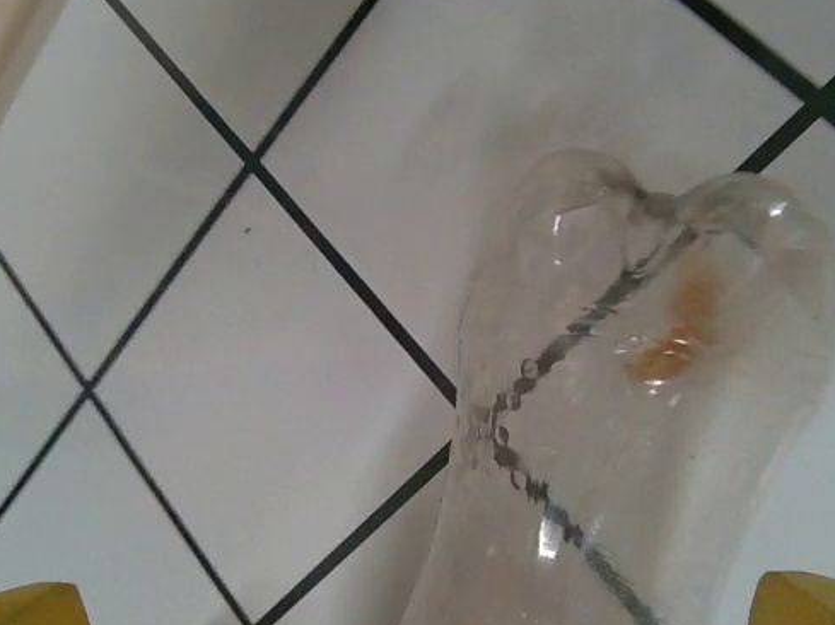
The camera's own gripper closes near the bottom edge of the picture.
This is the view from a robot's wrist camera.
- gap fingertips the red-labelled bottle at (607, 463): 0.079 m
